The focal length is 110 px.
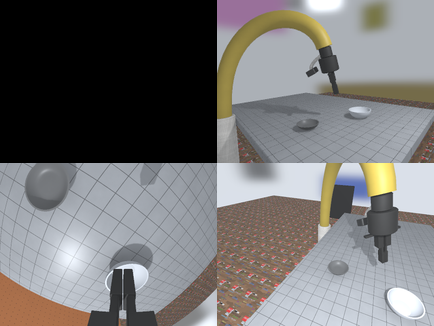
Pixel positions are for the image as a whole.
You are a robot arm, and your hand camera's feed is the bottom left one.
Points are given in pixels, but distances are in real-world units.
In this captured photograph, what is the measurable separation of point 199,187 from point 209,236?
166 mm

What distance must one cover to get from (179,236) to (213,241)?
0.18 meters

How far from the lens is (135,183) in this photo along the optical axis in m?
0.18

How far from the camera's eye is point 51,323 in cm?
39.5

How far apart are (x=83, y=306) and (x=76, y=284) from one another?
0.383 feet

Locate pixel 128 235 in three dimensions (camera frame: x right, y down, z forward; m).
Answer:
(0.040, -0.017, 0.225)

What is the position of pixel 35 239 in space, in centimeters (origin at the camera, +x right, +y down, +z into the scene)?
(-15.4, -0.7, 20.9)

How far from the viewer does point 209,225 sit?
0.23 metres

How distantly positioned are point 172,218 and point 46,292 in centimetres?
38.7

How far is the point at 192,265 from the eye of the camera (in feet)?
0.98

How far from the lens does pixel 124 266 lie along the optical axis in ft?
0.85

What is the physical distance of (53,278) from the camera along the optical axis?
0.26 m

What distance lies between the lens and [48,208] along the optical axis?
168 millimetres

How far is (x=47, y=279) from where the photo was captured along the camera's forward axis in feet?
0.87

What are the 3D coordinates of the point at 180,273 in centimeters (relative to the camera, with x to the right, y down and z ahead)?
(22.6, 9.6, 30.8)

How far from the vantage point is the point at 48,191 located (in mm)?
165

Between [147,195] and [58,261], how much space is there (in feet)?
0.75
